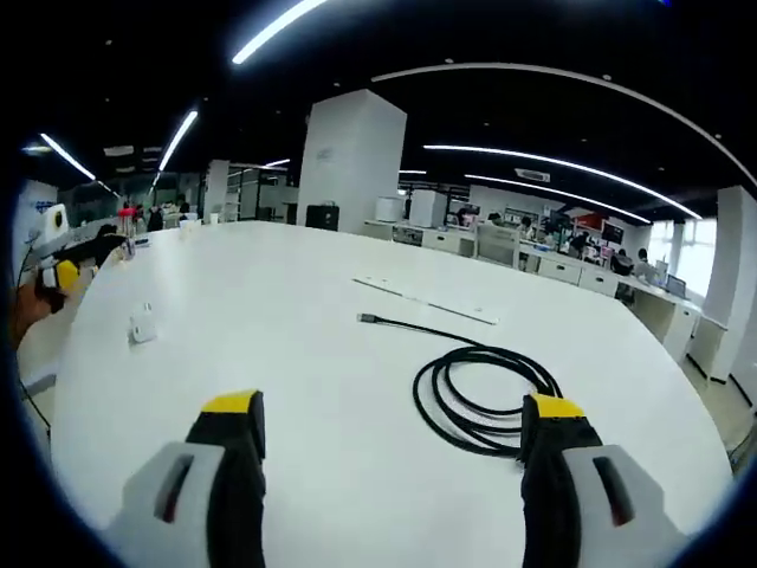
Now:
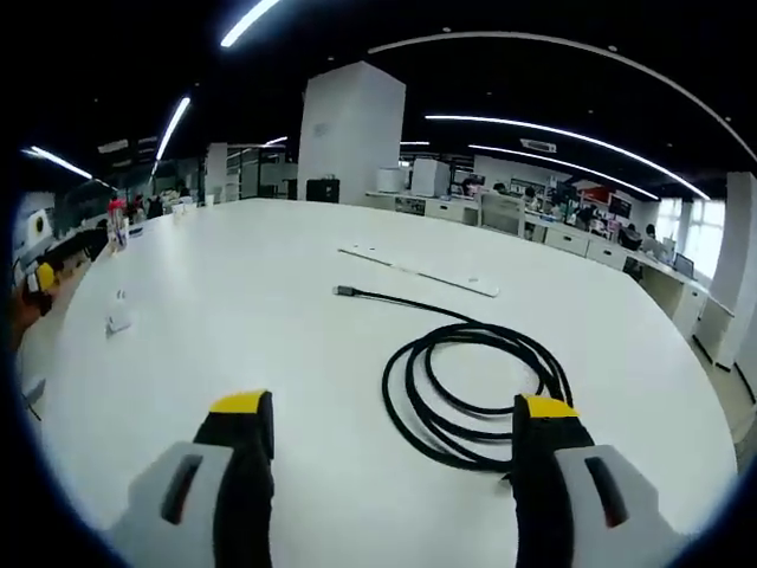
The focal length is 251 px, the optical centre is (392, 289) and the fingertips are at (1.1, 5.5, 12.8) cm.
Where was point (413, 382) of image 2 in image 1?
[439, 393]
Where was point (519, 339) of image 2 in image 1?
[520, 359]
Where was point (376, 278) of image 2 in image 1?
[392, 307]
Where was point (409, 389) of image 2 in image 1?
[437, 398]
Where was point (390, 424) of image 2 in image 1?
[424, 422]
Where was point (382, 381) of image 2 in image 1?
[412, 392]
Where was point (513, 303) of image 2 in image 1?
[513, 330]
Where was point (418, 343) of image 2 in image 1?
[438, 362]
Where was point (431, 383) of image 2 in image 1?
[453, 393]
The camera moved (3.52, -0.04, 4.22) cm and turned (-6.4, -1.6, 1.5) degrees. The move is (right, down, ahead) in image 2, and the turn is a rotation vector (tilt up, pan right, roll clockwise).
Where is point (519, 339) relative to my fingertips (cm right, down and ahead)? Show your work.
Match in image 1: (520, 359)
Lens distortion: too large to triangulate
Depth ≈ 22.9 cm
Right of the camera ≈ 13.1 cm
Down from the camera ≈ 5.1 cm
Offset = (right, down, depth) - fingertips = (13.1, 5.1, 22.9) - (1.1, 5.5, 12.8) = (12.0, -0.4, 10.1) cm
Would closing now pinch that exact spot? no
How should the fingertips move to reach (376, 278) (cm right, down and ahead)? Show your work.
Match in image 1: (392, 307)
Lens distortion: small
Without the rotation = (392, 307) rotated by (6.4, 1.6, -1.5) degrees = (399, 279)
Disparity in x = 399 - 376 = 23 px
Pixels from centre = 399 - 392 = 7 px
Depth = (focal length · move right - pixels from centre · move ahead) / disparity = (251 · 3.52 - 7 · 4.22) / 23 = (883.52 - 29.54) / 23 = 853.98 / 23 = 37.1 cm
Right of the camera = (x - centre x) · depth / focal length = (376 - 392) · 37.1 / 251 = -2.4 cm
Down from the camera = (y - centre y) · depth / focal length = (278 - 289) · 37.1 / 251 = -1.6 cm
Offset = (right, down, depth) - fingertips = (-2.4, -1.6, 37.1) - (1.1, 5.5, 12.8) = (-3.5, -7.1, 24.3) cm
Would closing now pinch that exact spot? no
